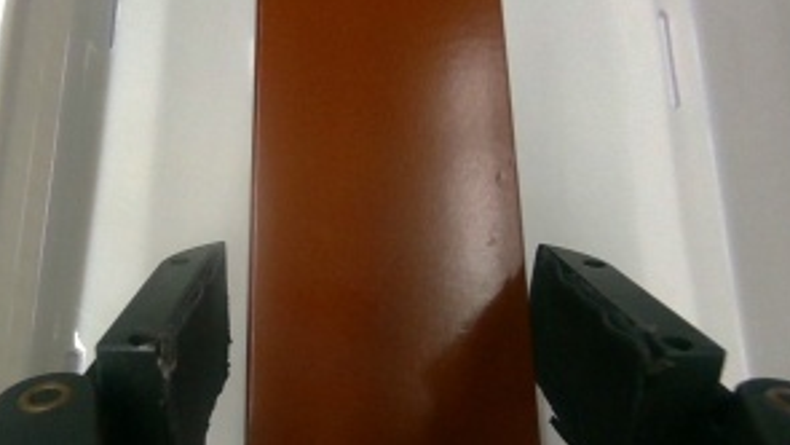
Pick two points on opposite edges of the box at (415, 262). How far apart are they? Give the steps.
True span ≈ 4.1 cm
Endpoints: (253, 262), (523, 262)
Span in pixels = 523 − 253 = 270 px
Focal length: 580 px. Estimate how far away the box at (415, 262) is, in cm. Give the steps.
Depth = focal length × true span / span in pixels = 580 × 4.1 / 270 = 8.8 cm
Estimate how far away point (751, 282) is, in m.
0.164
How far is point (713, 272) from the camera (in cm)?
17.1
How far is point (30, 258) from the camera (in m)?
0.132
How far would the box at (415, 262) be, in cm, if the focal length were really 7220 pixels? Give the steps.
Depth = focal length × true span / span in pixels = 7220 × 4.1 / 270 = 109.6 cm
